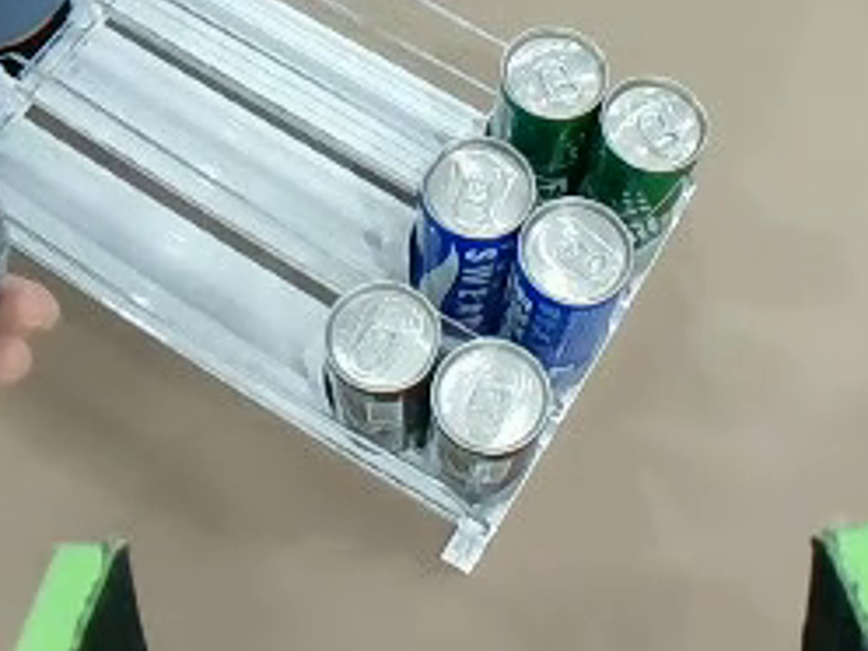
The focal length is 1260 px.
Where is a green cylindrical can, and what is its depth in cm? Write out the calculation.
Pixel: (656, 124)
Edge pixels: (600, 139), (689, 180)
Apparent size = √((689 - 600)² + (180 - 139)²) = 98 px
Real size ≈ 4.6 cm
Distance = focal length · real size / apparent size = 1260 · 4.6 / 98 = 59.1 cm
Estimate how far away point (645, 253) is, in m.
0.661
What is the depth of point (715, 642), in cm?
61.3
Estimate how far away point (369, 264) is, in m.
0.688
